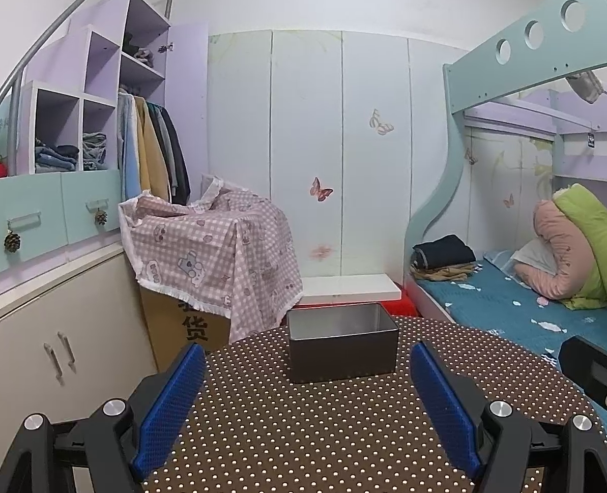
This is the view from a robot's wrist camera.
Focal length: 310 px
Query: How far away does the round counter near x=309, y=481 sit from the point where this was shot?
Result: The depth of the round counter near x=309, y=481 is 23 cm.
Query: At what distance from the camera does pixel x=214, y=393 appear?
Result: In this image, the depth of pixel x=214, y=393 is roughly 37 cm.
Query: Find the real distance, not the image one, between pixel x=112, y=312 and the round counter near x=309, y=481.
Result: Between pixel x=112, y=312 and the round counter near x=309, y=481, the distance is 96 cm.
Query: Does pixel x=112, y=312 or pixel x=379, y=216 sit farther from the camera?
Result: Checking pixel x=112, y=312 against pixel x=379, y=216, the farther from the camera turns out to be pixel x=379, y=216.
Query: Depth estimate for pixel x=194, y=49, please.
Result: The picture puts pixel x=194, y=49 at a depth of 149 cm.
